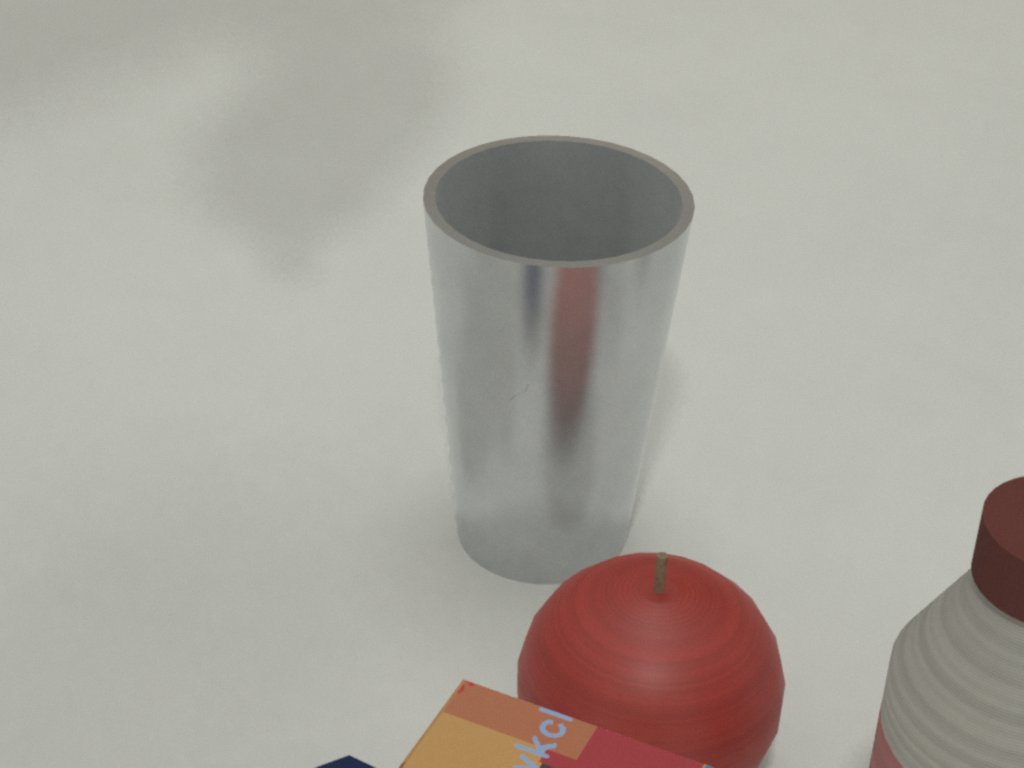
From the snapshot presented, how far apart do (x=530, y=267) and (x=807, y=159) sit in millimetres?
305

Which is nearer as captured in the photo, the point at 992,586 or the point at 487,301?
the point at 992,586

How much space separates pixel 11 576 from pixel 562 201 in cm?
18.1

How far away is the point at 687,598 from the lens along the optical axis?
0.447 m

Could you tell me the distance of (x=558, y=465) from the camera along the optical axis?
0.510 meters

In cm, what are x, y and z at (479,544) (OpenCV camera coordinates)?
(-0.9, 4.4, 53.9)

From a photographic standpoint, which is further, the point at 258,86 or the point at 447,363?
the point at 258,86

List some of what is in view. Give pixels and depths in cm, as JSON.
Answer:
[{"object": "cup", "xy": [551, 340], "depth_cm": 48.4}]

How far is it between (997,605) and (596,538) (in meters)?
0.186

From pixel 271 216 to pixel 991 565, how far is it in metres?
0.396

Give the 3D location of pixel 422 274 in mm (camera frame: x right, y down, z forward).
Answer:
(-31, -37, 671)

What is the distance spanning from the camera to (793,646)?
1.708ft

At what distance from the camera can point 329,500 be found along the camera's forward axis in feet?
1.857

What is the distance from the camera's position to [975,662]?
0.363 m

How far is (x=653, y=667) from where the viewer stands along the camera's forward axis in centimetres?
43.5

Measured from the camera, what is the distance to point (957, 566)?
550 mm

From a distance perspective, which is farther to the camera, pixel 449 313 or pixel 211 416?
pixel 211 416

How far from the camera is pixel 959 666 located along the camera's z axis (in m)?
0.366
